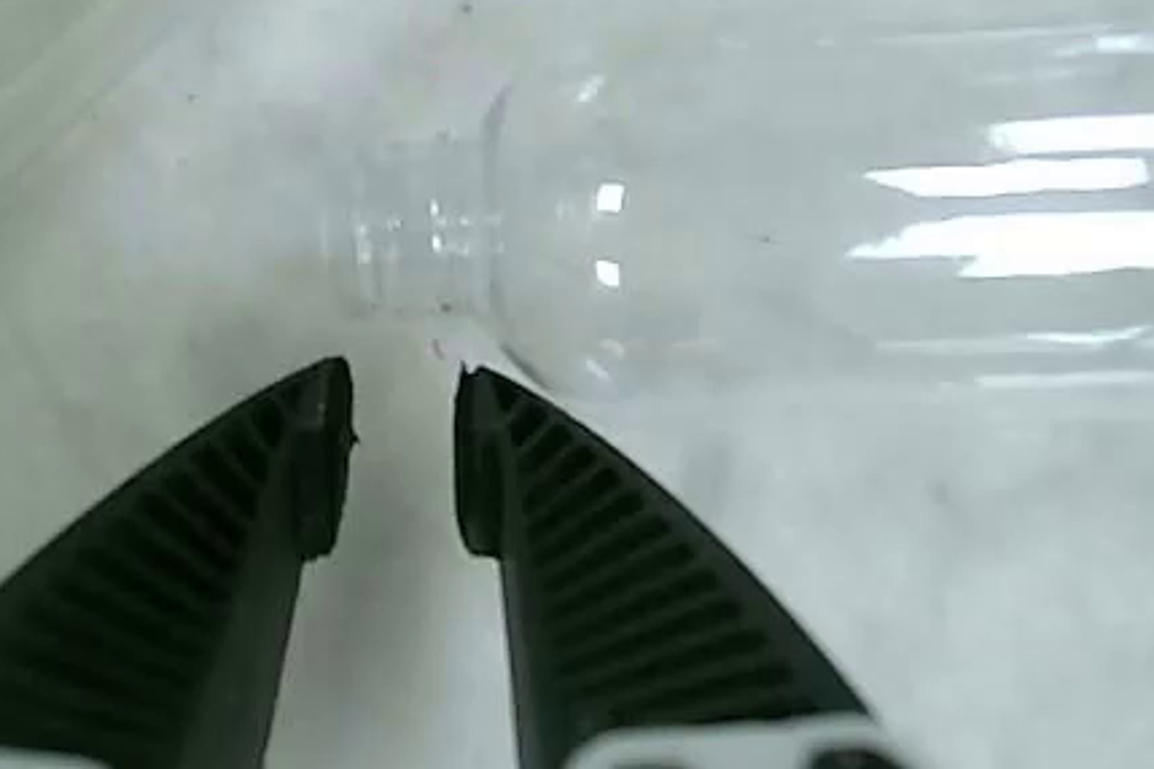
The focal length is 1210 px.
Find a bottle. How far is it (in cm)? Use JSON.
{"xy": [980, 205], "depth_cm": 15.0}
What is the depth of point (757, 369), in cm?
15.2
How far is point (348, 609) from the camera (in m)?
0.154
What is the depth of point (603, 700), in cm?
8.6
